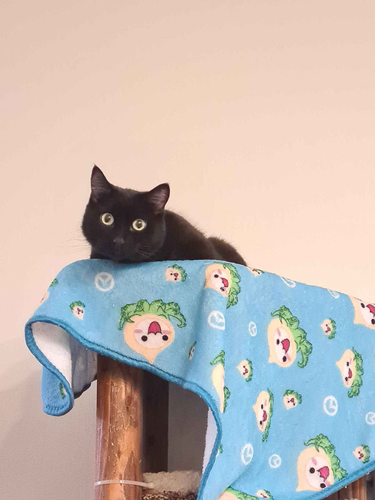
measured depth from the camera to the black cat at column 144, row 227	1359 mm
